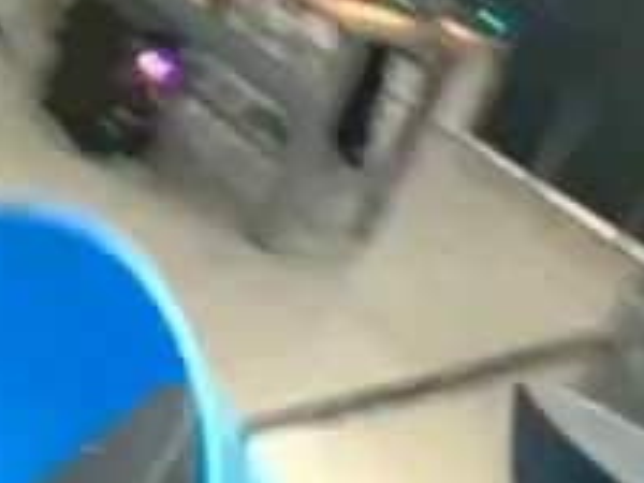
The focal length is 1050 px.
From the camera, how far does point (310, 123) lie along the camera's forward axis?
12.305 ft

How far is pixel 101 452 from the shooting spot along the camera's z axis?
8.6 centimetres

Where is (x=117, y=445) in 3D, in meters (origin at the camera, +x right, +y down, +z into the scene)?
(-0.017, 0.017, 0.088)

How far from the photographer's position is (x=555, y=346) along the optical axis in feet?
12.930

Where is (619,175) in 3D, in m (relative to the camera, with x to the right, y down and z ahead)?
(1.379, -0.303, 4.947)

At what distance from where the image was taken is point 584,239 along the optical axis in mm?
5134

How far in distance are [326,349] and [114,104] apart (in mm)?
1425

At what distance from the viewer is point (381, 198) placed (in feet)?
13.826

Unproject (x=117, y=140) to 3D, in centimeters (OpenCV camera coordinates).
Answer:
(-81.6, -40.0, 416.8)

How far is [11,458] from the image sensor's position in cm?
17.9

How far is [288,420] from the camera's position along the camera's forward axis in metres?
2.827

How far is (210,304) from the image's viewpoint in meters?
3.335

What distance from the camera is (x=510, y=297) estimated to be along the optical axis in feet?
13.730
